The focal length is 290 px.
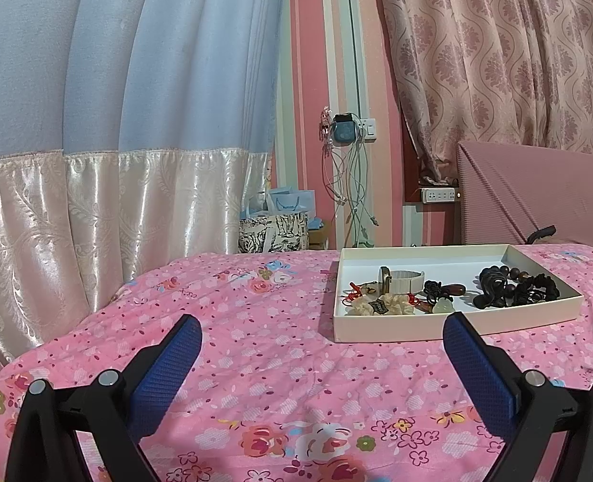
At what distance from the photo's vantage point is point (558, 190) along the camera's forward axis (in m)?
0.929

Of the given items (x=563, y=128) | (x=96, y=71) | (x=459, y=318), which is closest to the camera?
(x=459, y=318)

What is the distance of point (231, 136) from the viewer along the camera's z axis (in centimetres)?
69.5

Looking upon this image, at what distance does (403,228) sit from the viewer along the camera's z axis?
47.65 inches

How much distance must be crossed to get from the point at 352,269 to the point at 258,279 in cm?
16.4

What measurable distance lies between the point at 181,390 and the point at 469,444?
0.242 meters

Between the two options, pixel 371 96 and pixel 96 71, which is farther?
pixel 371 96

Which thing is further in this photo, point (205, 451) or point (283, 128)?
point (283, 128)

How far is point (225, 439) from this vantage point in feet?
0.586

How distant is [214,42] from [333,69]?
654 mm

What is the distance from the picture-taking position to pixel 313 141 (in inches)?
46.97

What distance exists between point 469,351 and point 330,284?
0.378 m

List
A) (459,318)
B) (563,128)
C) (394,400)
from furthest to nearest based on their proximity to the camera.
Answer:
1. (563,128)
2. (394,400)
3. (459,318)

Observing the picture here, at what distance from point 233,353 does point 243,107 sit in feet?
2.068

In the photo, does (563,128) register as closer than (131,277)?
No

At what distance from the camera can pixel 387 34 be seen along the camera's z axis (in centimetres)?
100.2

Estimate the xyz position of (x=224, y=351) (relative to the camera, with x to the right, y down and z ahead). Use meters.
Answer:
(-0.078, 0.118, 0.295)

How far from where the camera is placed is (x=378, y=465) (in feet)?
0.483

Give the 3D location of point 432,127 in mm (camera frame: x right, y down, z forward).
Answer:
(564, -478, 1076)

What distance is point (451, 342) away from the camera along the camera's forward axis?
0.094 metres

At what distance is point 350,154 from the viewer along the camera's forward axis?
1.176 m

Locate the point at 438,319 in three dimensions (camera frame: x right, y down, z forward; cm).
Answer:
(14.6, 8.3, 27.4)

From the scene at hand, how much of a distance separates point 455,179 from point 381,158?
1.106ft
